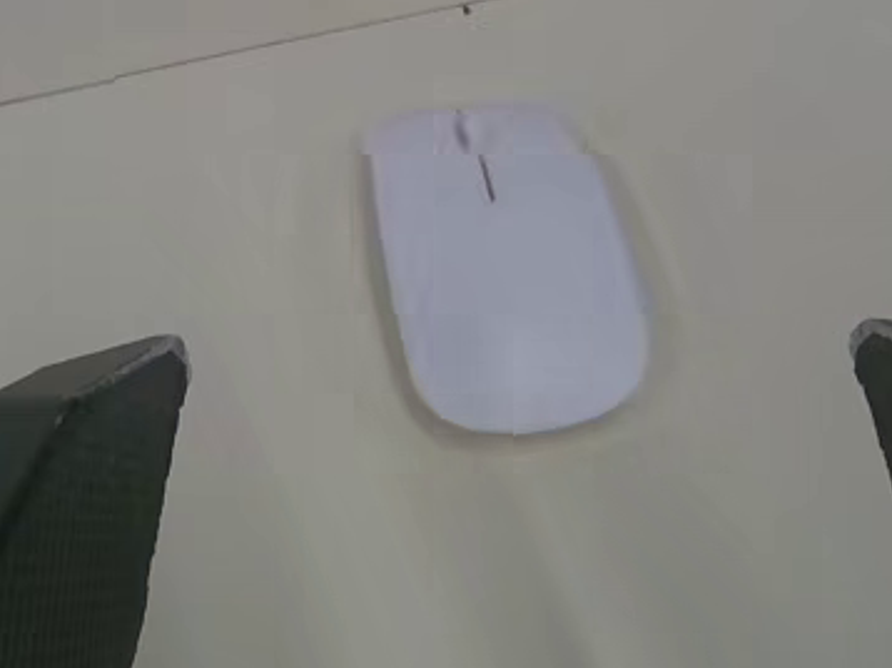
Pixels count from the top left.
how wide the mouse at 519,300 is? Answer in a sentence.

In reality, the mouse at 519,300 is 6.0 cm wide.

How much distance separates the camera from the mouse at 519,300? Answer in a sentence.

From the lens, the mouse at 519,300 is about 23.3 cm away.

